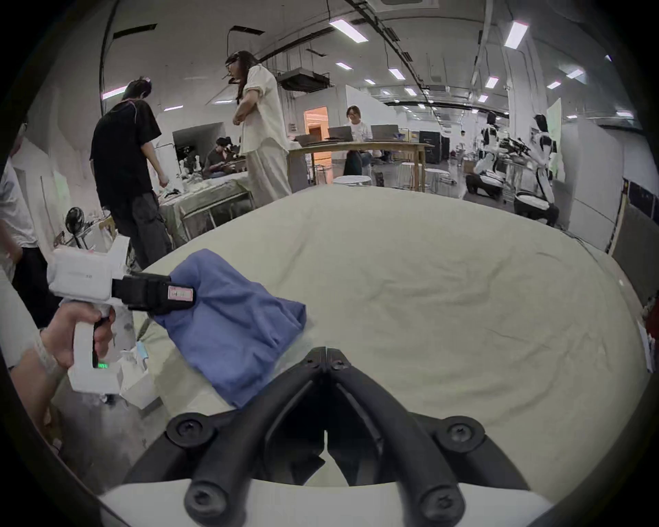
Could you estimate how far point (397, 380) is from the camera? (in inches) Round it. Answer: 8 inches
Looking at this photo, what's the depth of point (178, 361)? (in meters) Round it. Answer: 0.22 meters
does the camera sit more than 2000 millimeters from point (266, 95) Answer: nope
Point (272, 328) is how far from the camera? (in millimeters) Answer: 239 millimeters
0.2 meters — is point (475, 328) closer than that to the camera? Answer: nope
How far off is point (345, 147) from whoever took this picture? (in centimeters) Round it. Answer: 168 centimeters
